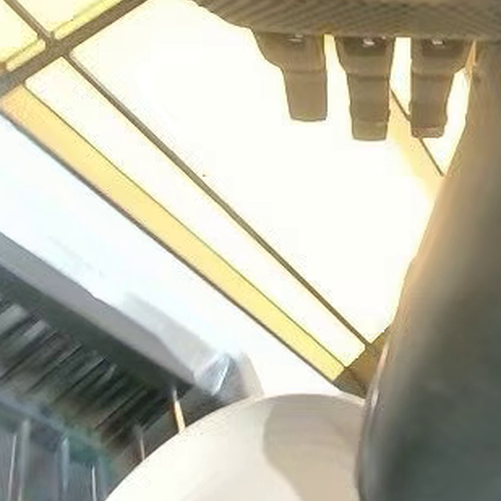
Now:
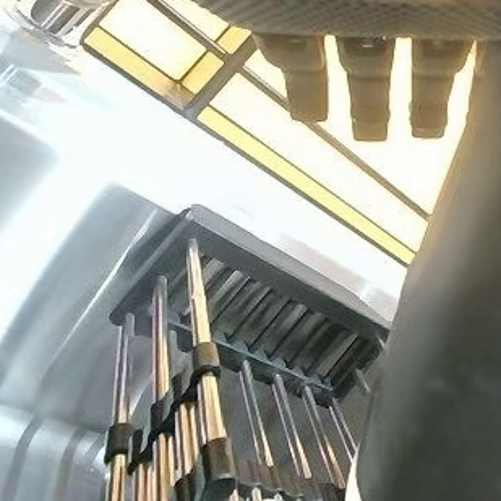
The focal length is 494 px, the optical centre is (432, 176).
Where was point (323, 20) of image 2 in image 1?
on the gripper
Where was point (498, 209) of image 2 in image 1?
on the gripper
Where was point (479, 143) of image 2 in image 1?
on the gripper
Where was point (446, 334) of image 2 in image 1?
on the gripper
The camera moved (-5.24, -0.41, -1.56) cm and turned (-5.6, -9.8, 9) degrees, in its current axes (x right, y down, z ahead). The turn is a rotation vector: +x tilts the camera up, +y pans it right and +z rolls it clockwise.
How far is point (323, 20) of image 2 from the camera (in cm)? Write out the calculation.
In image 1: it moves with the camera, so can't triangulate
Depth ≈ 7.7 cm
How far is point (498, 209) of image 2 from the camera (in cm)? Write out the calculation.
In image 1: it moves with the camera, so can't triangulate
Depth ≈ 5.7 cm
